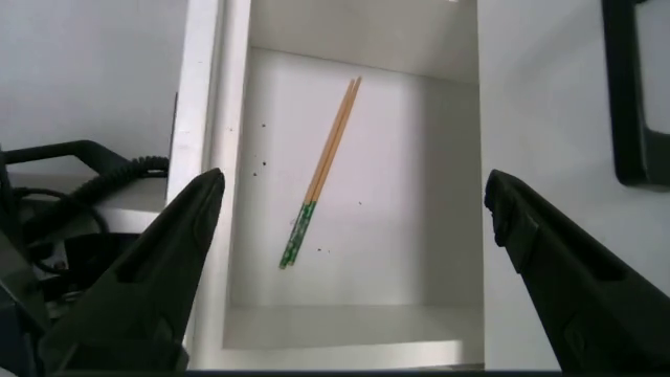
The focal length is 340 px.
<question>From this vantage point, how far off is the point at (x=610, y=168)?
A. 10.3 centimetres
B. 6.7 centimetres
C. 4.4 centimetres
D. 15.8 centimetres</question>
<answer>D</answer>
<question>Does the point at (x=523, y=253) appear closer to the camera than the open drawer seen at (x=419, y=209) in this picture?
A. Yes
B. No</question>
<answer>A</answer>
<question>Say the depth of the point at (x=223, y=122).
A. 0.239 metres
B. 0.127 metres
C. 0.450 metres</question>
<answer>A</answer>
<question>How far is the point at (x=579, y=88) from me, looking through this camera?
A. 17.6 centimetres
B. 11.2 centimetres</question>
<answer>A</answer>
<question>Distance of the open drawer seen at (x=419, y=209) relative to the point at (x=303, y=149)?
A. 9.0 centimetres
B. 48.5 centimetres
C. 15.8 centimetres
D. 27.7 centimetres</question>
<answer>C</answer>
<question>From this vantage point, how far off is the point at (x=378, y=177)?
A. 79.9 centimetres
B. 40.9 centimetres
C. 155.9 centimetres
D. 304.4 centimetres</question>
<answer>B</answer>
